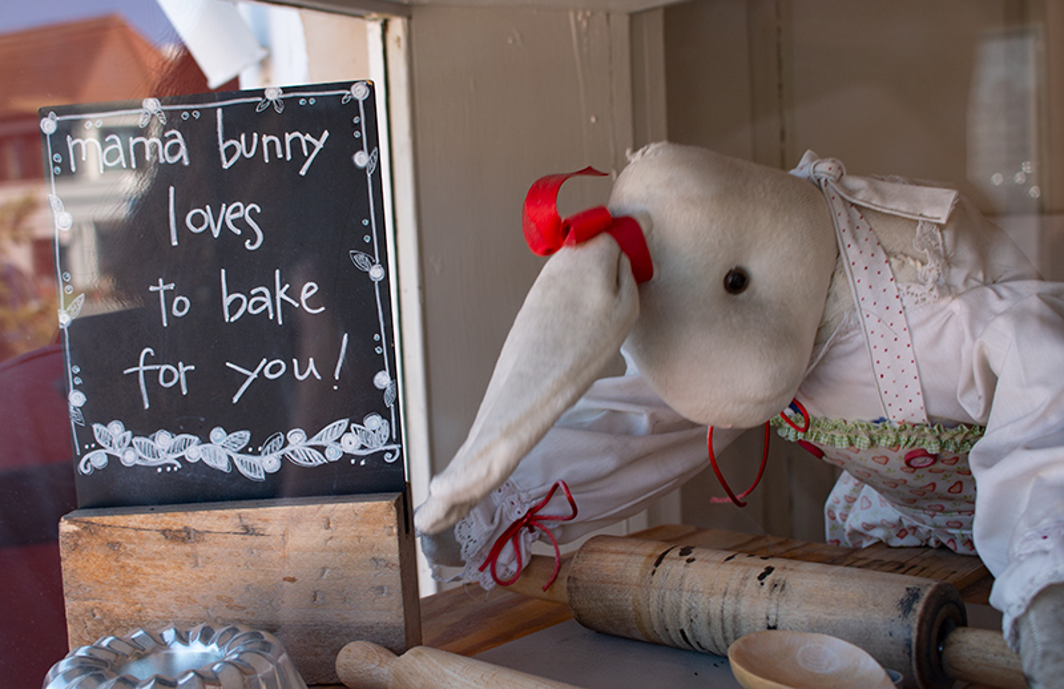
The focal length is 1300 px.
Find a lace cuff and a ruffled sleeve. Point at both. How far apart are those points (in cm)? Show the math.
Lace cuff: at (490, 532), depth ~ 87.9 cm
Ruffled sleeve: at (595, 472), depth ~ 90.7 cm
Offset across the image ~ 8.2 cm
Depth offset = 90.7 - 87.9 = 2.8 cm
Straight-line distance = sqrt(offset across the image**2 + depth offset**2) = sqrt(8.2**2 + 2.8**2) = 8.7 cm
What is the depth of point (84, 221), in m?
0.814
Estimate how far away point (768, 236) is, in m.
0.767
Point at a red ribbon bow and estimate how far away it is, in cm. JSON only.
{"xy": [580, 225], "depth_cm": 72.9}
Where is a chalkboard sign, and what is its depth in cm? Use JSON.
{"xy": [224, 297], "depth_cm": 80.2}
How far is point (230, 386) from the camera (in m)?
0.804
